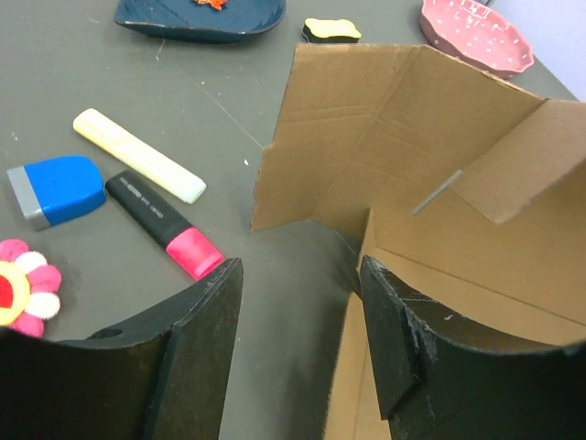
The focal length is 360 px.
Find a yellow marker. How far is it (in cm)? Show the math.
Position in the image: (137, 168)
Endpoints: (78, 115), (199, 195)
Apparent size = √((199 - 78)² + (195 - 115)²) = 145 px
Actual size ≈ 11.7 cm
Distance = focal length · actual size / apparent size = 360 · 11.7 / 145 = 29.0 cm
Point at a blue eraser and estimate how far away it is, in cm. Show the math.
Position in the image: (55, 188)
Endpoints: (50, 159), (67, 220)
Apparent size = √((67 - 50)² + (220 - 159)²) = 63 px
Actual size ≈ 4.5 cm
Distance = focal length · actual size / apparent size = 360 · 4.5 / 63 = 25.7 cm
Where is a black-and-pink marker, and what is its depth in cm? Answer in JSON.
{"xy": [165, 225], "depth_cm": 25.8}
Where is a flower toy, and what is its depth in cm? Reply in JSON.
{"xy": [23, 289], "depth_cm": 20.9}
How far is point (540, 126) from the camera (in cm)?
16.8
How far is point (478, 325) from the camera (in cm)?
8.1
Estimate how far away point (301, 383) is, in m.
0.243
